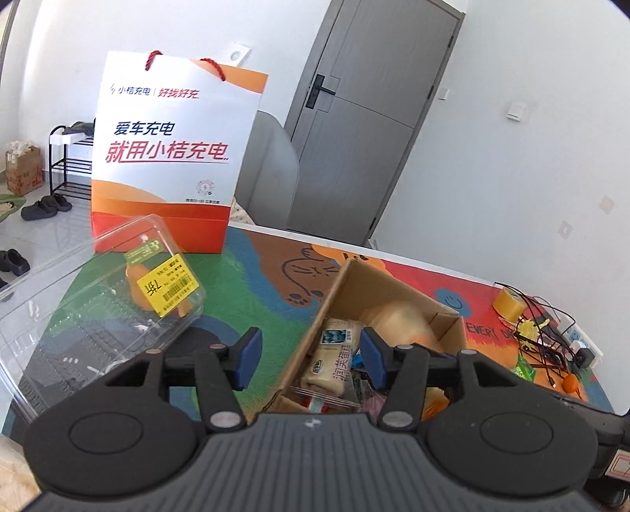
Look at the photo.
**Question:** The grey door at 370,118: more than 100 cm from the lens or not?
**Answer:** yes

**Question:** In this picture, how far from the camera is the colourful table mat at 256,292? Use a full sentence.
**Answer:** From where the picture was taken, the colourful table mat at 256,292 is about 39.7 cm away.

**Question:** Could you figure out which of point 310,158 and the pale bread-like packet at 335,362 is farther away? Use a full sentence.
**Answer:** For point 310,158 versus the pale bread-like packet at 335,362, the deeper object is point 310,158.

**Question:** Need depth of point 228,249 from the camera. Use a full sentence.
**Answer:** The camera depth at point 228,249 is 45.7 cm.

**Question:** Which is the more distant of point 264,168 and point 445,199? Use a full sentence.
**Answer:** Ranking point 264,168 and point 445,199 by depth, the farther comes out as point 445,199.

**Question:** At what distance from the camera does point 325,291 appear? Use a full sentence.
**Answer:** The distance between the camera and point 325,291 comes out to 44.9 cm.

